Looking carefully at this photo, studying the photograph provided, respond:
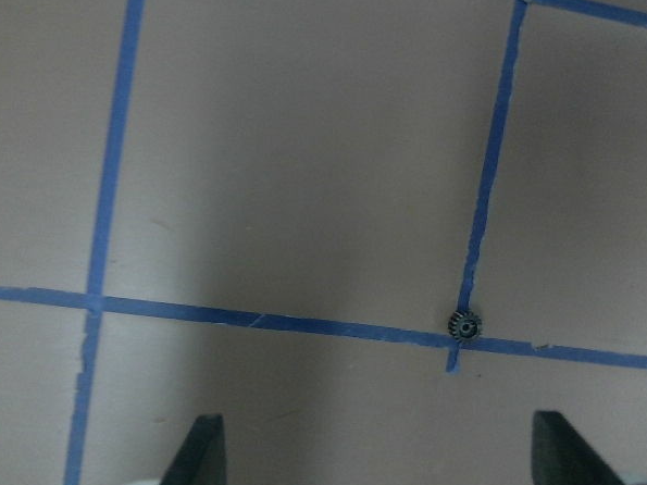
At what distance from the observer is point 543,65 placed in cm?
34.1

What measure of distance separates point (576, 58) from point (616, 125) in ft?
0.180

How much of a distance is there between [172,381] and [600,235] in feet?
1.030

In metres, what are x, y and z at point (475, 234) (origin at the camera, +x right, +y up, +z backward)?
(0.105, 0.006, -0.347)

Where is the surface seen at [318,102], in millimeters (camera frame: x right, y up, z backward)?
(-4, 91, -330)

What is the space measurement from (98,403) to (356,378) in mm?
171

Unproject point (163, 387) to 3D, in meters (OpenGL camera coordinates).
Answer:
(-0.106, -0.096, -0.337)

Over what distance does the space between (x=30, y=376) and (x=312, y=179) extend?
22.2 centimetres

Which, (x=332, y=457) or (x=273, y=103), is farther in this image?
(x=332, y=457)

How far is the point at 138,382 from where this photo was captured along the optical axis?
1.099ft

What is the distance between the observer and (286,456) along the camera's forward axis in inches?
13.69

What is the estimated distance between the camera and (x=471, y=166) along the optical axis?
342 millimetres

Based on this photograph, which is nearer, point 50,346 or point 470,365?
point 50,346

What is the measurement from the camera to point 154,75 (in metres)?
0.320

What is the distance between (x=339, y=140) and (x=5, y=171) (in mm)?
210

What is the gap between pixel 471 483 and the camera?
36.2cm

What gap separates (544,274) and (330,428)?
0.608ft

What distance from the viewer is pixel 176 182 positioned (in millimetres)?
326

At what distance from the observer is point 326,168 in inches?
13.14

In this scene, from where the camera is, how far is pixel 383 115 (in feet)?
1.096
